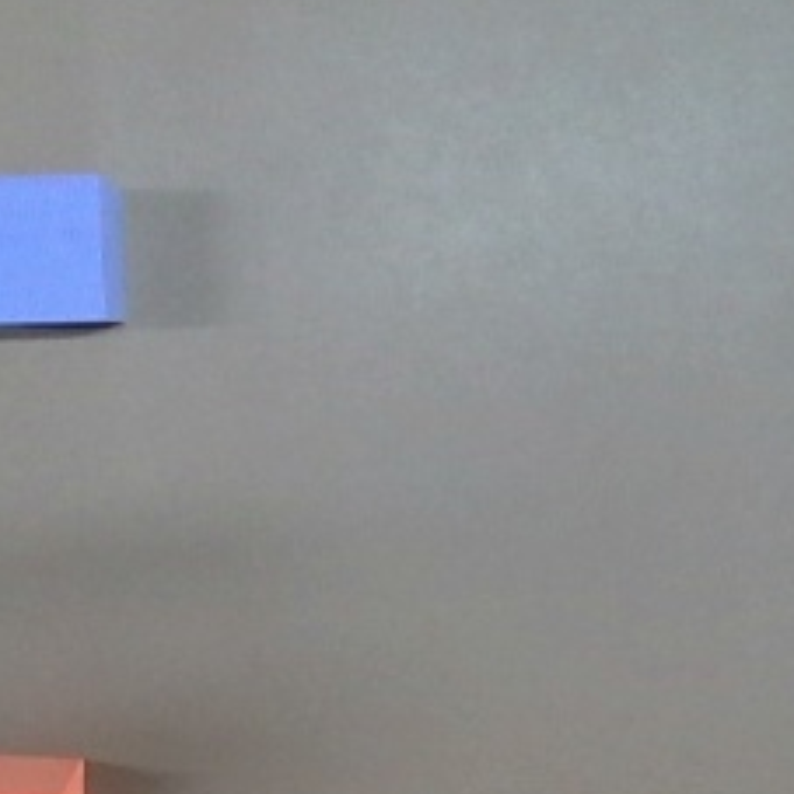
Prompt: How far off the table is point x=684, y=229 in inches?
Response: It's 0.0 in up.

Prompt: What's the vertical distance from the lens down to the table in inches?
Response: The camera is at 24.8 in.

